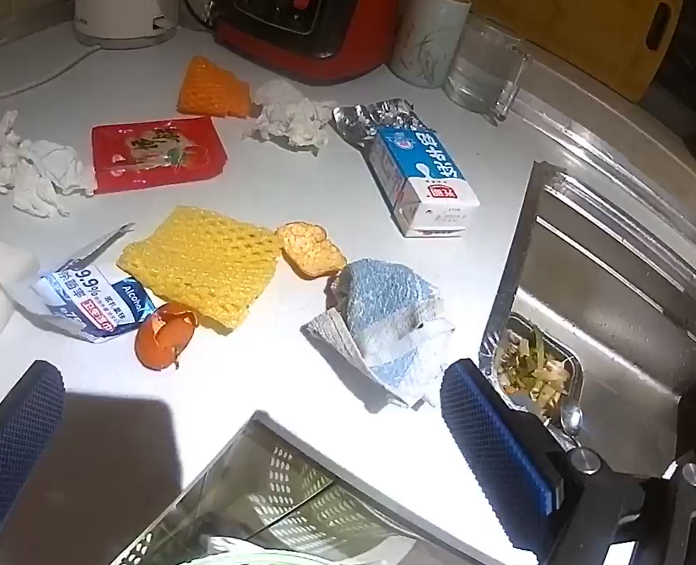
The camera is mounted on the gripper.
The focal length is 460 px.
camera to the wrapper seen at (91, 301) distance pls
Answer:
0.241 meters
farther from camera: the spot at (390, 186) than the spot at (636, 207)?
Answer:
nope
In terms of distance to the camera, which is greater: the spot at (482, 354) or the spot at (539, 88)?
Answer:
the spot at (539, 88)
Calculate the distance from the spot at (482, 354) to the spot at (243, 508).
Answer:
0.288 meters
Calculate the distance from the wrapper seen at (91, 301) to the spot at (636, 207).
Answer:
0.698 meters
Identify the one closer to the camera: the spot at (13, 256) or the spot at (501, 465).
Answer:
the spot at (501, 465)
How far is it from the spot at (539, 88) over to the spot at (501, 465)?
Answer:
0.657 meters
